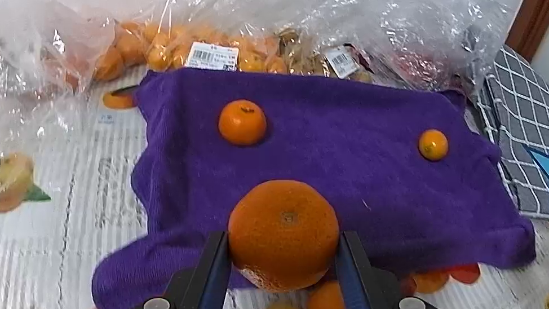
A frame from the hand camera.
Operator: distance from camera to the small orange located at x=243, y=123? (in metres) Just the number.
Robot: 0.301
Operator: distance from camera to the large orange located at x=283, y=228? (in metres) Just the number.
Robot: 0.110
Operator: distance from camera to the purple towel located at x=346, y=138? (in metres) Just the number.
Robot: 0.358
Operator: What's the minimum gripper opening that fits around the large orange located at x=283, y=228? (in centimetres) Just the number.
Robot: 3.7
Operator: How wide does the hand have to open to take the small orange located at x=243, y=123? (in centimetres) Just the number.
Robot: 4.3
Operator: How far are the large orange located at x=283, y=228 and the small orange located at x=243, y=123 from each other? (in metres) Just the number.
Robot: 0.200
